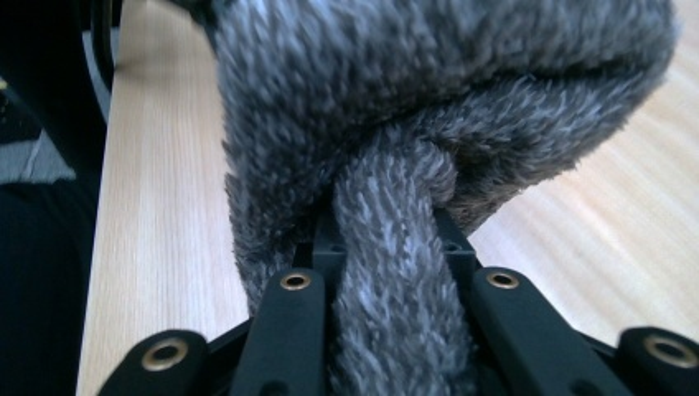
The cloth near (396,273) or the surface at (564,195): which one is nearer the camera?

the cloth near (396,273)

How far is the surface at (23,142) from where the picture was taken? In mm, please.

around 1104 millimeters

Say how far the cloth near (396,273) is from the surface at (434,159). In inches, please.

around 1.1 inches

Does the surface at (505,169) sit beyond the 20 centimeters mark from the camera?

no

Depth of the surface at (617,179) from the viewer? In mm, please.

around 209 millimeters

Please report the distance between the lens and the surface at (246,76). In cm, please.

around 6.5 centimeters

